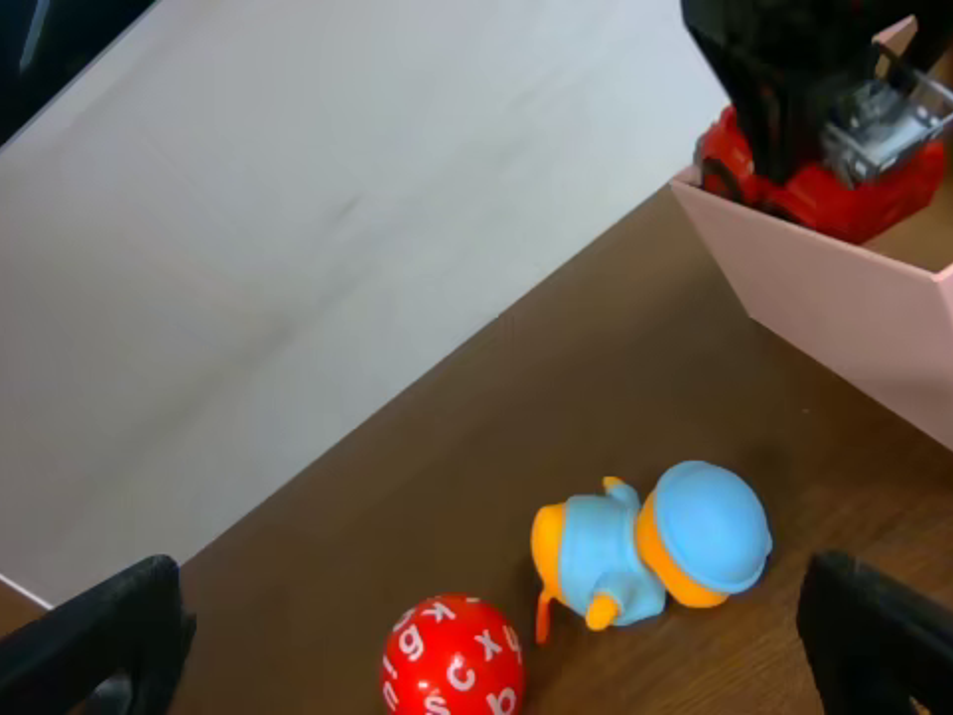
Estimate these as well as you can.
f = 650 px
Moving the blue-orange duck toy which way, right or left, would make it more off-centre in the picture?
Right.

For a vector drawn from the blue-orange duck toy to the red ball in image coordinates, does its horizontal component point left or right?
Left.

